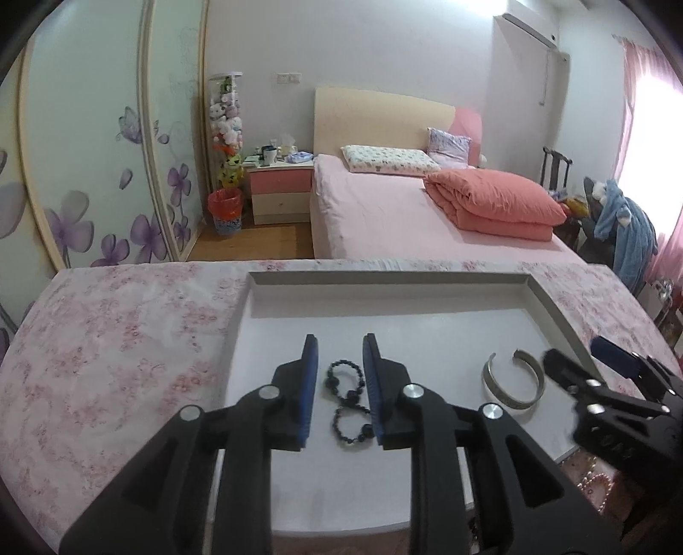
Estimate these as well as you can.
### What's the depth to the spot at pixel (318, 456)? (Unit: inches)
5.5 in.

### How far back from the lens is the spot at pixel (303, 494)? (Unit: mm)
118 mm.

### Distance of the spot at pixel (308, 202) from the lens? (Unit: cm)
183.8 cm.

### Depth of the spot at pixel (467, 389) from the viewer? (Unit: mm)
183 mm.

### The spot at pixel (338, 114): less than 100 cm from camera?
No.

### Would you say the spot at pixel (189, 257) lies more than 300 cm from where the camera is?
No.

